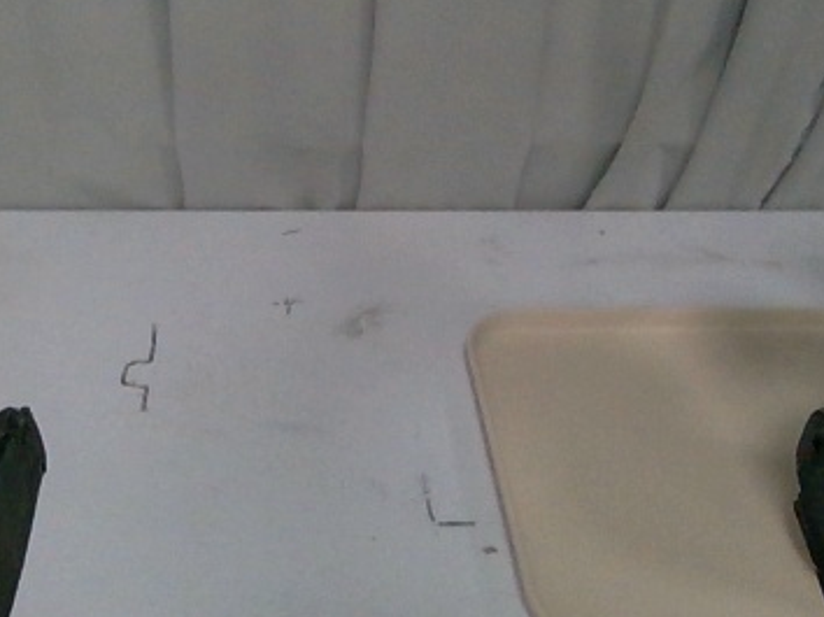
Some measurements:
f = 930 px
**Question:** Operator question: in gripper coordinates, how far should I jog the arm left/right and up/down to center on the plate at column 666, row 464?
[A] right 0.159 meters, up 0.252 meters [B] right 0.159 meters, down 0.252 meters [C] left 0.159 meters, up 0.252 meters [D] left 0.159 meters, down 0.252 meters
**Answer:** B

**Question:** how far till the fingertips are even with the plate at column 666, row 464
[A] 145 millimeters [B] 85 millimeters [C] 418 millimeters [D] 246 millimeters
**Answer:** D

